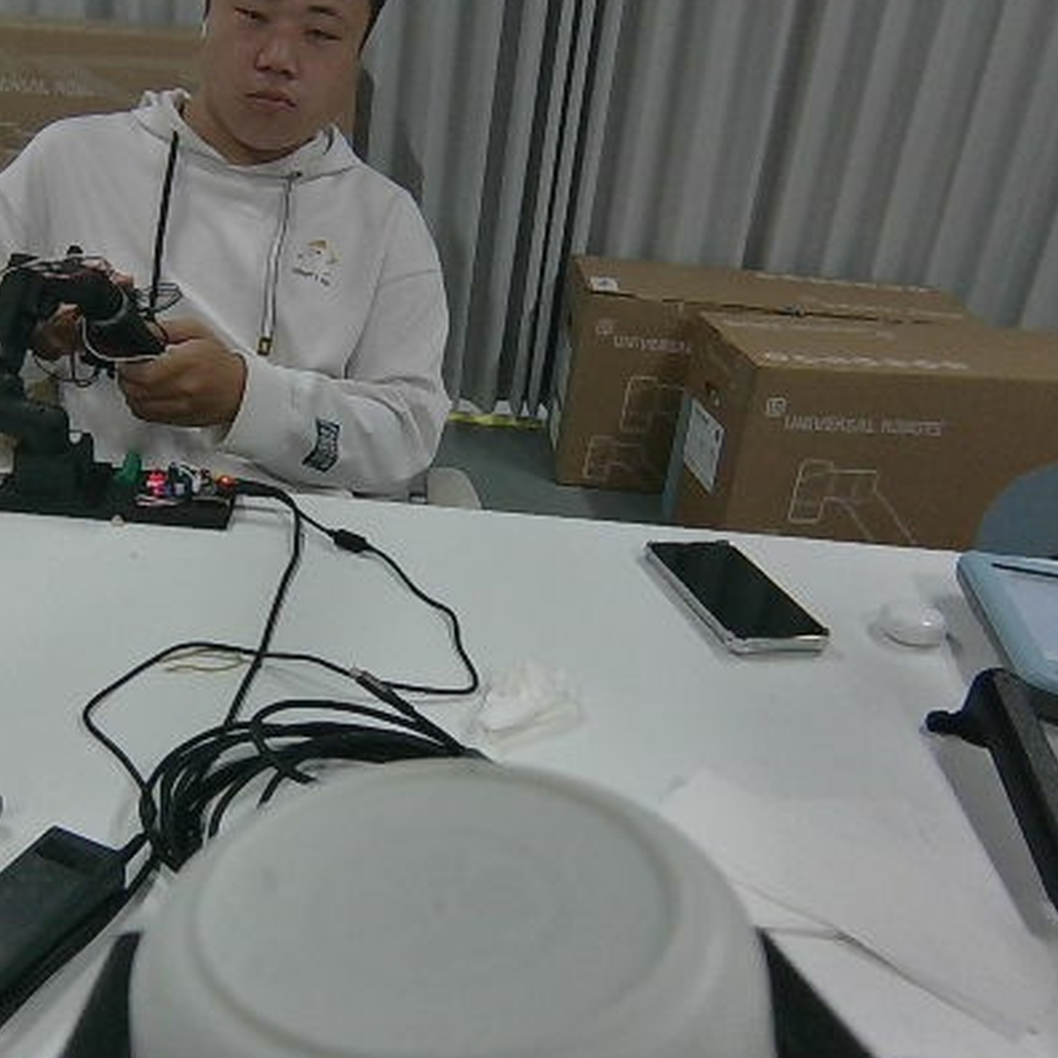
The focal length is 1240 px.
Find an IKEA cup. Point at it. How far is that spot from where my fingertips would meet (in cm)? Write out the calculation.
Where the fingertips would meet: at (438, 987), depth ≈ 16.0 cm
IKEA cup: at (450, 955), depth ≈ 11.2 cm
Ahead = object depth - fingertip depth = 11.2 - 16.0 = -4.8 cm
Right of the fingertips ≈ -0.3 cm
Down from the fingertips ≈ -2.0 cm
Straight-line distance = sqrt(ahead^2 + right^2 + down^2) = sqrt((-4.8)^2 + (-0.3)^2 + (-2.0)^2) = 5.2 cm
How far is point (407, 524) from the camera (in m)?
1.05
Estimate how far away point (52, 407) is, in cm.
102.3
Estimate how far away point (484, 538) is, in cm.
103.7
